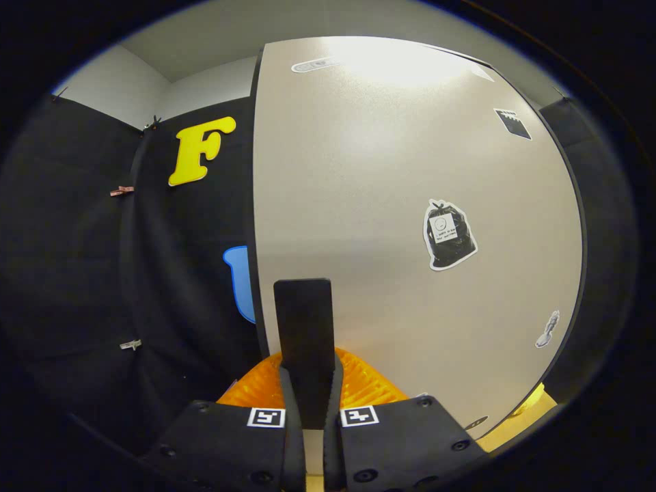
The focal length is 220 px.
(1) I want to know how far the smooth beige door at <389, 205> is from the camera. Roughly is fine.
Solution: 16 cm
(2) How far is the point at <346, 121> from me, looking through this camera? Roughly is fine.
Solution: 17 cm
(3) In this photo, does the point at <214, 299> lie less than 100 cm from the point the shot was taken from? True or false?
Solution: true
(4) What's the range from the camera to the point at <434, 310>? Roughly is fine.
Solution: 15 cm
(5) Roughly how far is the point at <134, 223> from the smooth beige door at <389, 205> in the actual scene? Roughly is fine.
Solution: 76 cm
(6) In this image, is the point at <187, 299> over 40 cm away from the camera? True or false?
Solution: true
